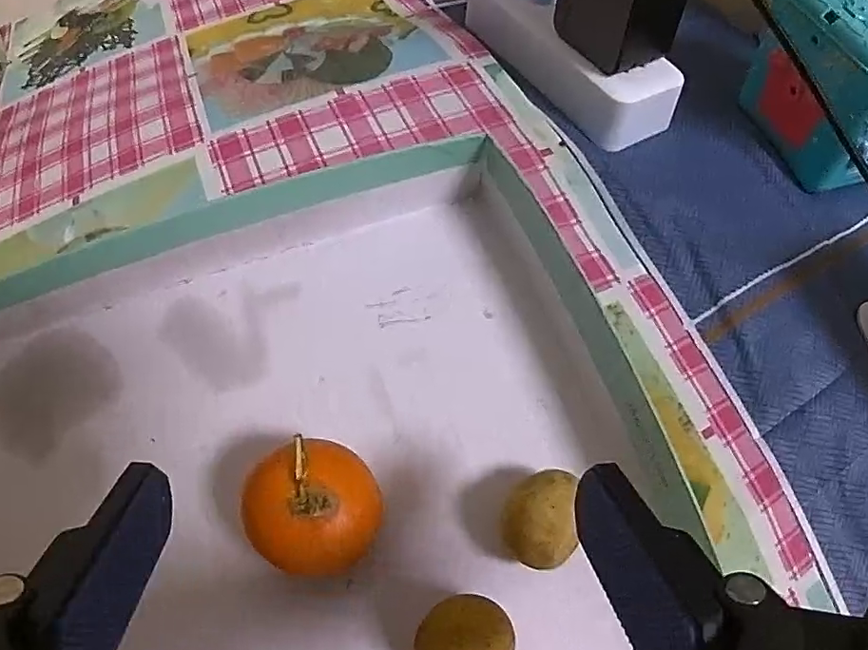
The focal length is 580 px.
Hey, how wide's the small orange at (311, 503)?
3.4 cm
When you look at this picture and think about how far things are from the camera, which would you say is nearer, the small orange at (311, 503) or the white power strip?
The small orange
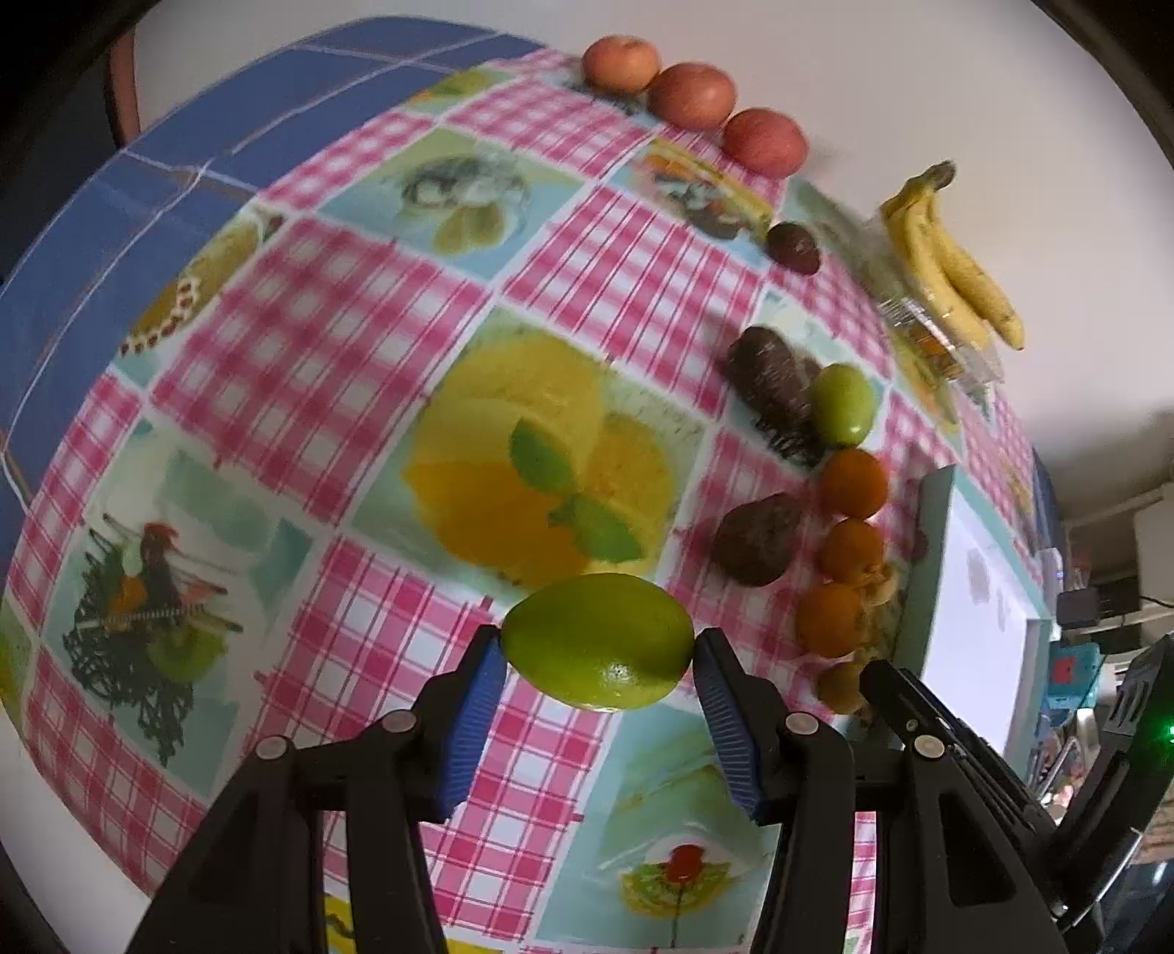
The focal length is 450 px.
Hey, how wide's the green fruit at (596, 641)?
4.8 cm
When you look at this picture and think about how far things are from the camera, which would you say is nearer, the green fruit at (596, 641) or the dark brown fruit at (756, 534)?
The green fruit
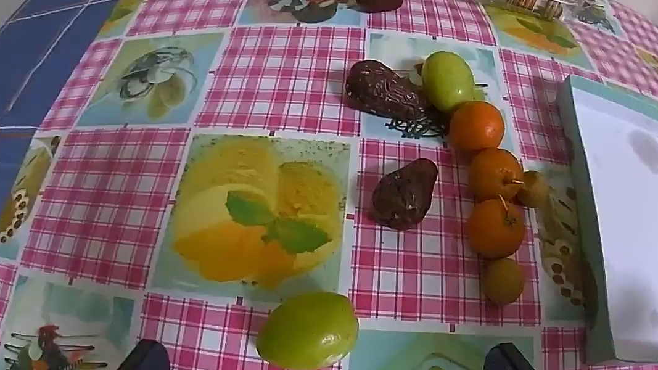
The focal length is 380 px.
Hey, how wide's the dark brown wrinkled fruit at (404, 194)?
3.2 cm
When you look at this picture and think about how far things are from the camera, which would you say is nearer, the green fruit at (311, 330) or the dark brown wrinkled fruit at (404, 194)?
The green fruit
